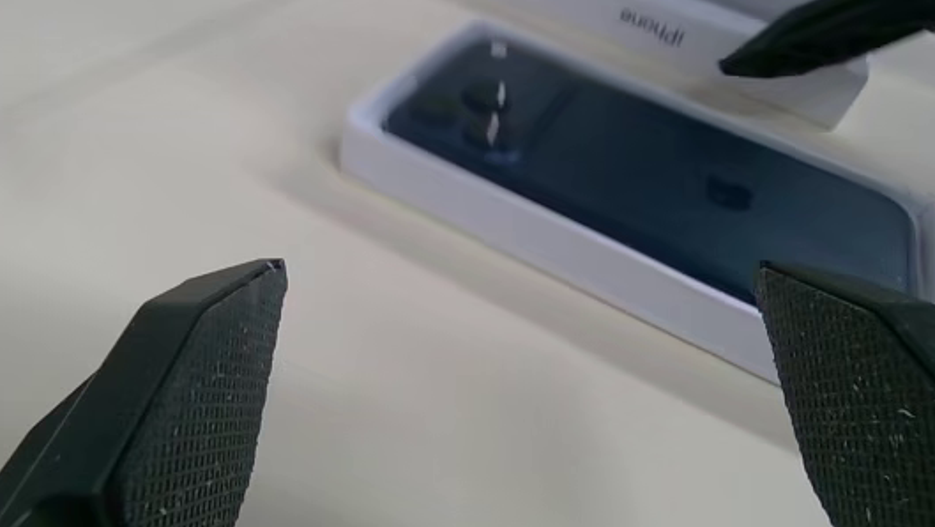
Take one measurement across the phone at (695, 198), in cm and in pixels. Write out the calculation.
Actual size ~ 15.5 cm
Opposite edges: (420, 84), (915, 289)
Apparent size = sqrt((915 - 420)**2 + (289 - 84)**2) = 536 px
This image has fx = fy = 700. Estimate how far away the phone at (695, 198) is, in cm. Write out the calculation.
Distance from the camera = focal length * actual size / apparent size = 700 * 15.5 / 536 = 20.2 cm
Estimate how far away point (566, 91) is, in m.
0.235
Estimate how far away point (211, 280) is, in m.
0.086
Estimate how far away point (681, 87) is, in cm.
29.5
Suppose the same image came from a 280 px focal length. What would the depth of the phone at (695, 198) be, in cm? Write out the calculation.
Distance from the camera = focal length * actual size / apparent size = 280 * 15.5 / 536 = 8.1 cm
